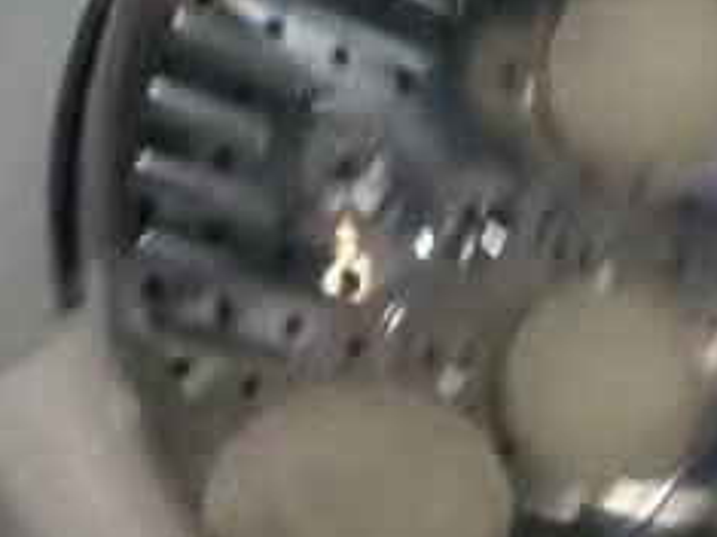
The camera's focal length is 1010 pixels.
1. Which is the more distant of the surface at 187,270 and the surface at 419,474?
surface at 187,270
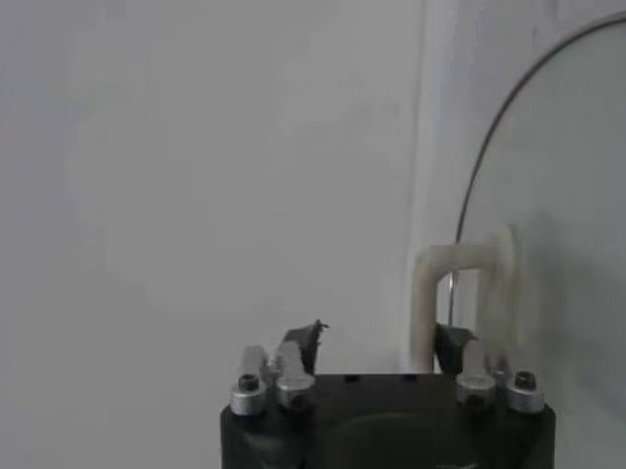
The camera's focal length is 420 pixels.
2. Which is the more distant of the surface at 198,351 and the surface at 454,204?
surface at 198,351
